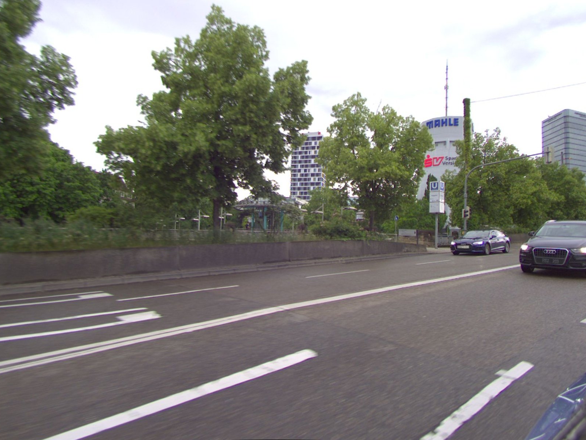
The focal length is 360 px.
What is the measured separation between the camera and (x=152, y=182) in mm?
14669

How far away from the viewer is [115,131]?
476 inches

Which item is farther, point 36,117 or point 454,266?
point 454,266

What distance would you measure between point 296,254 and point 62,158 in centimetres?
7031

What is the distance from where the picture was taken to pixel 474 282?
9.07 metres

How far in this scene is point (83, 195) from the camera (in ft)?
209

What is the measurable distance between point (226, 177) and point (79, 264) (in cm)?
668

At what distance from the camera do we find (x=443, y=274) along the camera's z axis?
10.6 meters

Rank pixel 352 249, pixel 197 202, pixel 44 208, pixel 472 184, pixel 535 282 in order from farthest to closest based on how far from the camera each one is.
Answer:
pixel 44 208
pixel 472 184
pixel 352 249
pixel 197 202
pixel 535 282

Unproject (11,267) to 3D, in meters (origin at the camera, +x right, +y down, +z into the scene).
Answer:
(-7.48, 1.22, 9.37)

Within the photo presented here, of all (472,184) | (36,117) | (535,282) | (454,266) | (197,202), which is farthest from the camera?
(472,184)

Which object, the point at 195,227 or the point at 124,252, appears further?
the point at 195,227

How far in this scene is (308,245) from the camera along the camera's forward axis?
1640cm

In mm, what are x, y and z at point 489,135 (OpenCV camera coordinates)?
(17006, -7042, 32279)

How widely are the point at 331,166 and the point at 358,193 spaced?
232cm

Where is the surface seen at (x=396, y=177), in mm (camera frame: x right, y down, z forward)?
(5223, -2064, 18713)

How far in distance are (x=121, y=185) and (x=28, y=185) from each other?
57001 mm

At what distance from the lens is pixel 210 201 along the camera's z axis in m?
15.2

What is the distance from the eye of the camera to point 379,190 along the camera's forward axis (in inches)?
853

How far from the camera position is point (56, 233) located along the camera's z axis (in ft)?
34.8

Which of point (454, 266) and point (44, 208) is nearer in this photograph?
point (454, 266)

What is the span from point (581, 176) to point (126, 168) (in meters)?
59.6

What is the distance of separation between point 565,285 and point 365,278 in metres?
4.48
